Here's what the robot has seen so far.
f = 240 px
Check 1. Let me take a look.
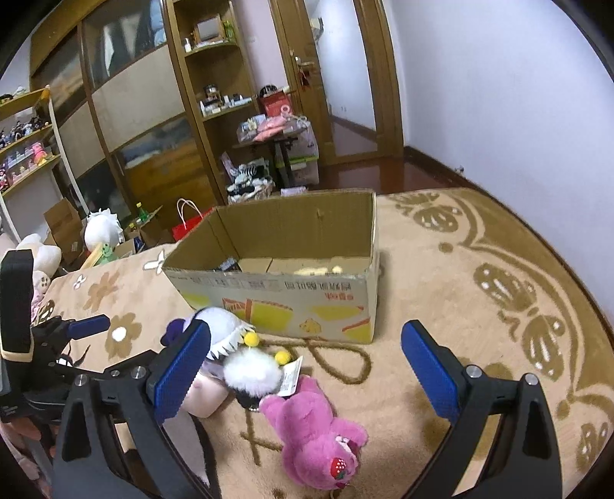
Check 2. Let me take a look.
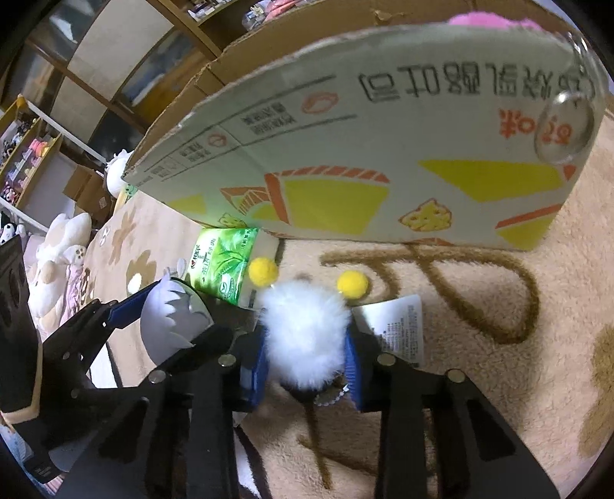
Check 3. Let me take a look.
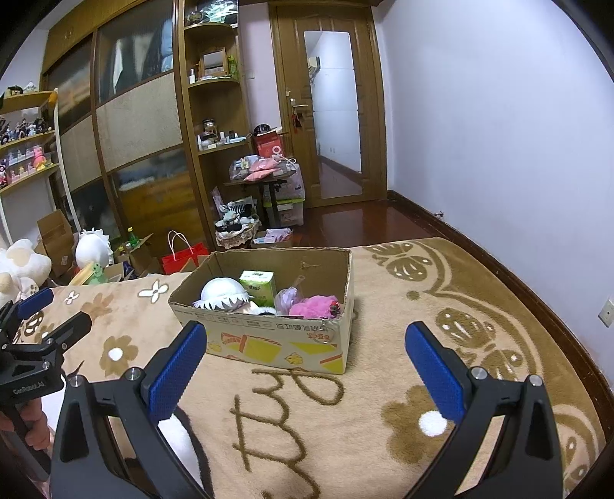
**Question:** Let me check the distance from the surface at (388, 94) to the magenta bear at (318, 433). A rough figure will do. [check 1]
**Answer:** 2176 millimetres

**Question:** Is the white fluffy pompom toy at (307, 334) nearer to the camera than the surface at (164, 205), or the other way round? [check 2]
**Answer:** the white fluffy pompom toy at (307, 334)

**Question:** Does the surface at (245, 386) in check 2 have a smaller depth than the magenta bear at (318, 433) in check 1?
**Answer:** yes

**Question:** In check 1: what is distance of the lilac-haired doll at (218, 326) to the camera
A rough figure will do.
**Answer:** 213 millimetres

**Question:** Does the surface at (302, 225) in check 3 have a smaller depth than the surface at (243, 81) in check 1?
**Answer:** no

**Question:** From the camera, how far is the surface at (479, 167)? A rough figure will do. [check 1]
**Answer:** 1068 millimetres

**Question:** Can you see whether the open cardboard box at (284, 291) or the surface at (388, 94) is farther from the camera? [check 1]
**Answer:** the surface at (388, 94)

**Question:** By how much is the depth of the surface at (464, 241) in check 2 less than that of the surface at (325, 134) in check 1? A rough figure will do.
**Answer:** 1689 millimetres

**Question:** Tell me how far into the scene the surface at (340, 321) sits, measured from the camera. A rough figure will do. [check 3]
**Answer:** 234 millimetres

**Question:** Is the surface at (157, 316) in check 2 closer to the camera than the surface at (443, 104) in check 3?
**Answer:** yes

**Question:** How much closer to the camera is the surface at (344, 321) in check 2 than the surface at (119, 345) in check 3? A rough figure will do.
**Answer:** 241 millimetres

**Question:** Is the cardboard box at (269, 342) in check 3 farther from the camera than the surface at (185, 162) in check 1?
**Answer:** no

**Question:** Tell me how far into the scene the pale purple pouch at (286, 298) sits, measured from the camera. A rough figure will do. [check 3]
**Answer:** 307 millimetres

